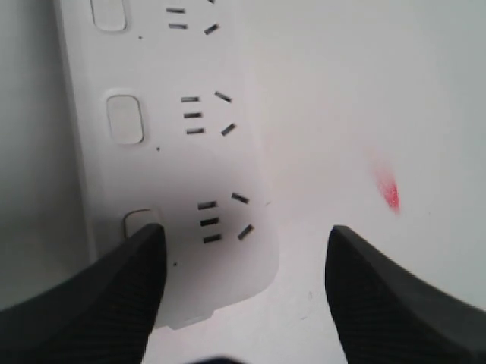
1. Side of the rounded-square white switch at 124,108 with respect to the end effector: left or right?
left
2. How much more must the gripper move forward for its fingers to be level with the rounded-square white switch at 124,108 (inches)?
1.2
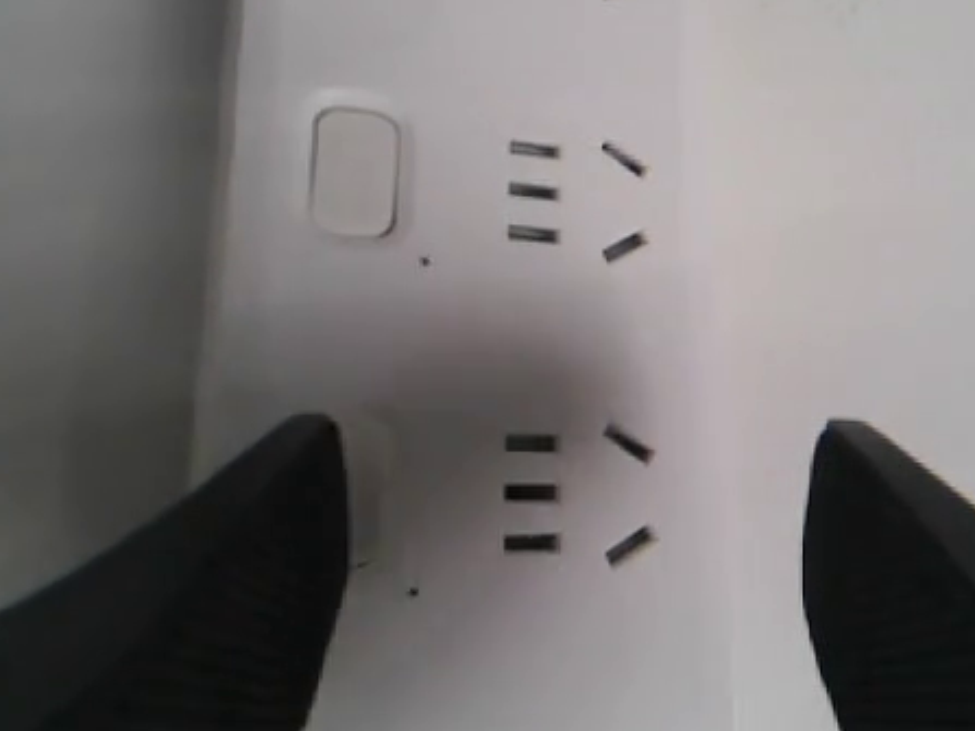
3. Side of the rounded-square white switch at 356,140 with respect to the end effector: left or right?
left
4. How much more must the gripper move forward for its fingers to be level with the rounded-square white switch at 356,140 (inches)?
1.4
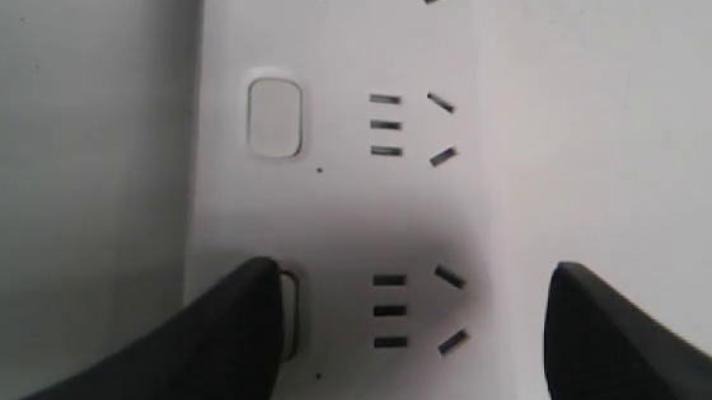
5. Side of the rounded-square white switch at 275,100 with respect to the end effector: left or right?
left
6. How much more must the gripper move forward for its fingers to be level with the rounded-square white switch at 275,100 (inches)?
0.9
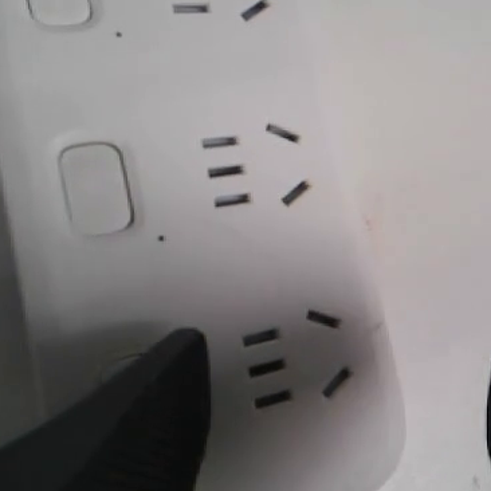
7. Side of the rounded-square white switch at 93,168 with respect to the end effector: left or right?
left
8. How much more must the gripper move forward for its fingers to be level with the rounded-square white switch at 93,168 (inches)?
0.8
